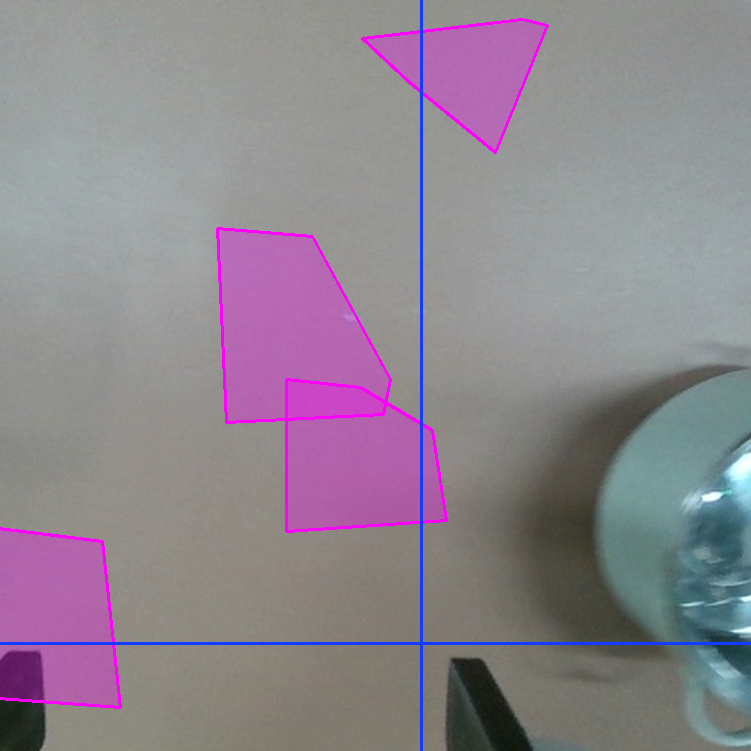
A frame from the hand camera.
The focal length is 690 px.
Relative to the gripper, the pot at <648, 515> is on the right.
